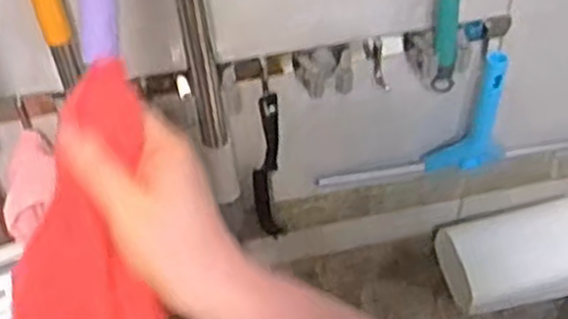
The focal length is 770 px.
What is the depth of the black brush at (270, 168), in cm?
81.0
